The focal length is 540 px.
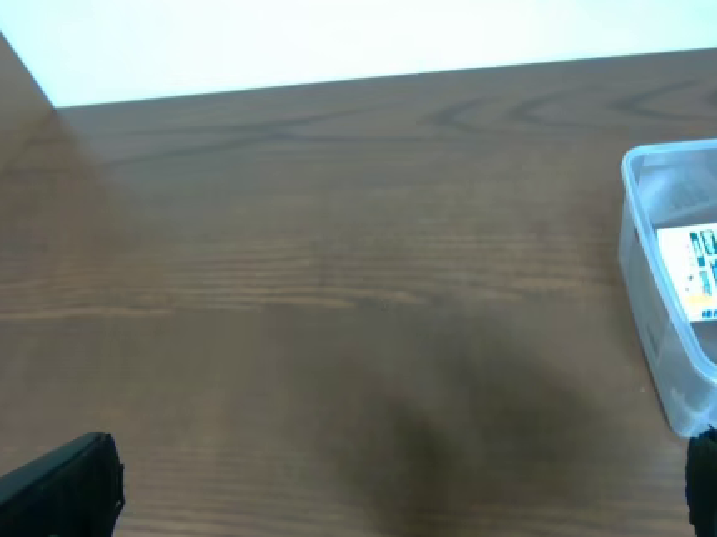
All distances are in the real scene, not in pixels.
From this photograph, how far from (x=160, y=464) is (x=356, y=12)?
0.498m

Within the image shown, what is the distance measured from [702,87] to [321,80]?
17.30 inches

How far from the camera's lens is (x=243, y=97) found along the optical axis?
69.5 centimetres

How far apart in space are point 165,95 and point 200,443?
0.506 m

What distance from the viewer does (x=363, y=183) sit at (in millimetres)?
542

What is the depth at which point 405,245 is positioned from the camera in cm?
47.6

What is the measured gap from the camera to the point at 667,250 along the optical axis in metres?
0.371

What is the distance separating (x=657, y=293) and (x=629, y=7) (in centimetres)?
42.0

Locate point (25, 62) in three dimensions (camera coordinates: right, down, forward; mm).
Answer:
(-415, -260, 724)

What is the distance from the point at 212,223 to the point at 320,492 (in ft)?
0.968

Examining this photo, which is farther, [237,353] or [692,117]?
[692,117]

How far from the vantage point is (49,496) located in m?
0.080

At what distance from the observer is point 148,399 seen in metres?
0.425

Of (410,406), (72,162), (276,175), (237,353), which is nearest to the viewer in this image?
(410,406)

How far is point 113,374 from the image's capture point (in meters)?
0.448

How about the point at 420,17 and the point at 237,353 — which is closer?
the point at 237,353

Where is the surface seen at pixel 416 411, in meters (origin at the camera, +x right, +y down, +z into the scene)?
(0.041, 0.099, 0.373)

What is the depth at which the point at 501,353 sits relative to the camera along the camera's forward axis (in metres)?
0.388

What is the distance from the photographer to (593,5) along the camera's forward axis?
56.1 centimetres

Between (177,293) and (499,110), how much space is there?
0.377 metres

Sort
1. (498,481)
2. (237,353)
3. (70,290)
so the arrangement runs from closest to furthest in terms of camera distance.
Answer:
(498,481) < (237,353) < (70,290)

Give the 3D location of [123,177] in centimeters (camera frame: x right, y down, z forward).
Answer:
(-25.8, -10.2, 63.0)
